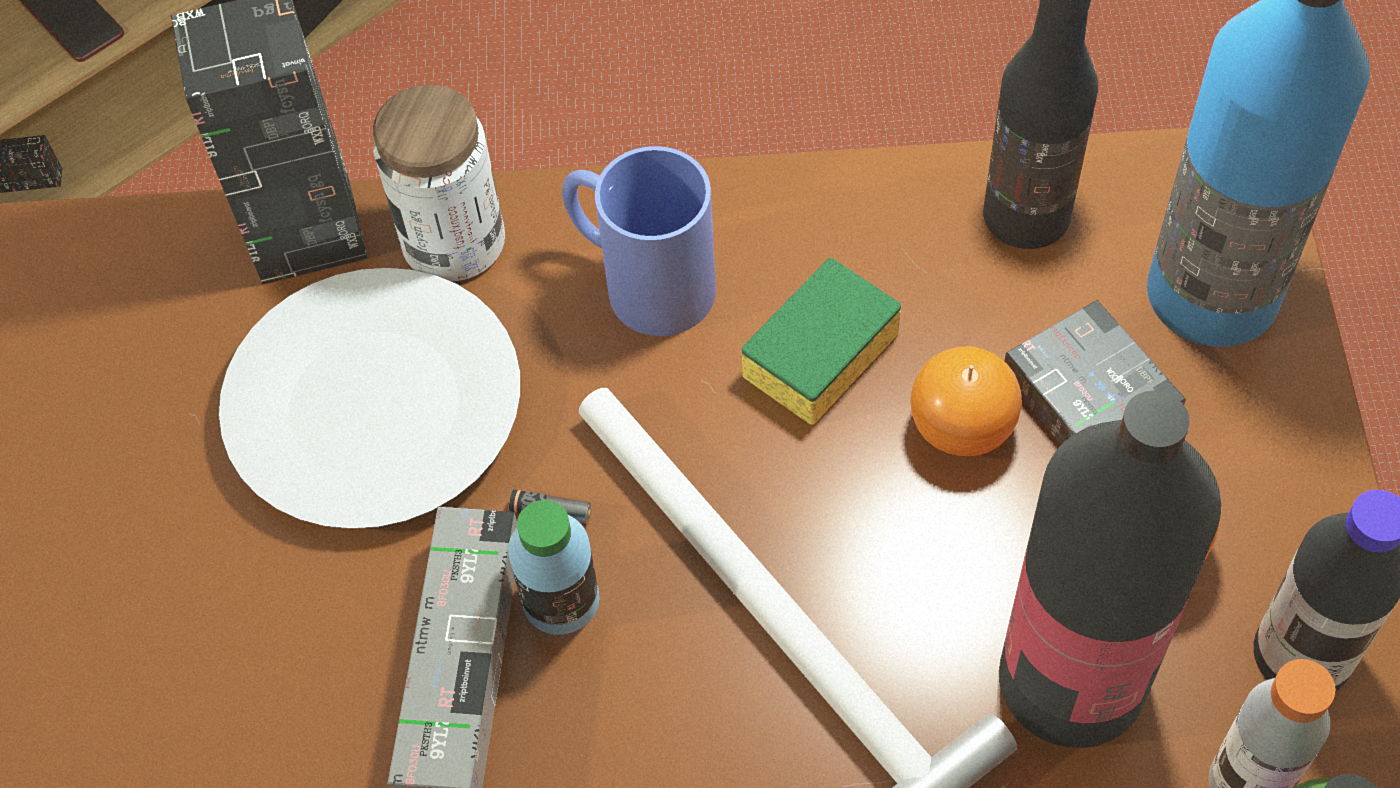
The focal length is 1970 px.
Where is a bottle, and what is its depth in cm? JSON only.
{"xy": [1107, 573], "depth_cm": 95.5}
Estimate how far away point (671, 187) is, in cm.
128.0
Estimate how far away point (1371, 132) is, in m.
2.536
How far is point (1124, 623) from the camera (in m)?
0.999
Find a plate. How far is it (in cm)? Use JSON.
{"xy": [369, 398], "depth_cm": 128.8}
